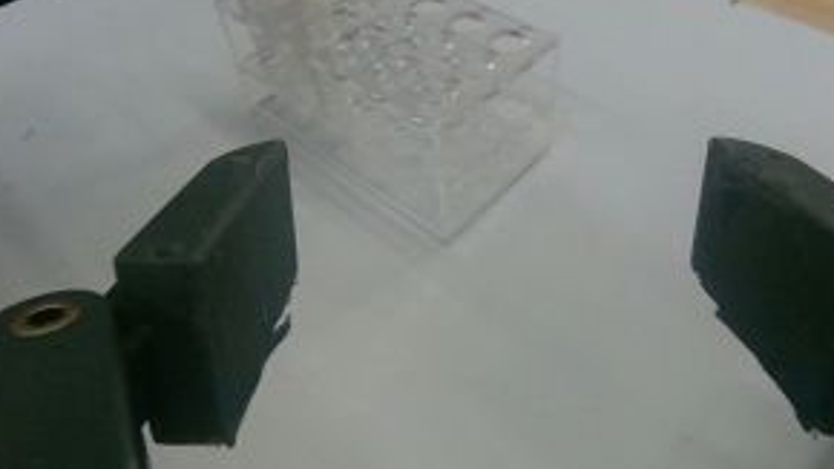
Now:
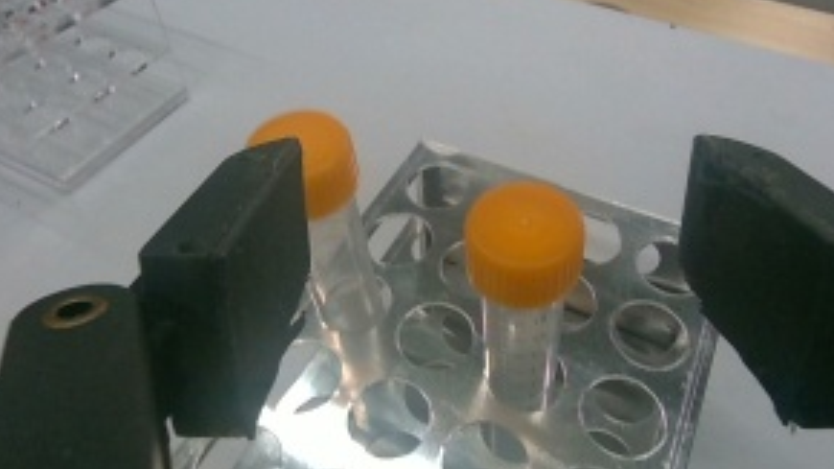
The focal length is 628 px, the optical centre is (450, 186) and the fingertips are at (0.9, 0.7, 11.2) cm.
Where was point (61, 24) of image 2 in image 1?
[491, 91]
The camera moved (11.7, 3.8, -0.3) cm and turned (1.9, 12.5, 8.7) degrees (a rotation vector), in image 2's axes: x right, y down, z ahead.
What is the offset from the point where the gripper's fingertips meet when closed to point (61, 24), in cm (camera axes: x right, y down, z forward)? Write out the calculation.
Same point in image 1: (491, 91)
Lens distortion: small
With the camera's turn undone = (491, 91) rotated by (-1.9, -12.5, -8.7) degrees = (340, 117)
Parallax in x = 340 − 61 = 279 px
Pixels from centre = 340 − 450 = -110 px
Depth = (focal length × move right − pixels from centre × move ahead) / parallax = (628 × 11.7 − (-110) × (-0.3)) / 279 = (7347.6 − 33) / 279 = 7314.6 / 279 = 26.2 cm
Right of the camera ≈ -16.4 cm
Down from the camera ≈ -6.8 cm
Offset = (right, down, depth) − fingertips = (-16.4, -6.8, 26.2) − (0.9, 0.7, 11.2) = (-17.3, -7.5, 15.0) cm
Between the fingers? no
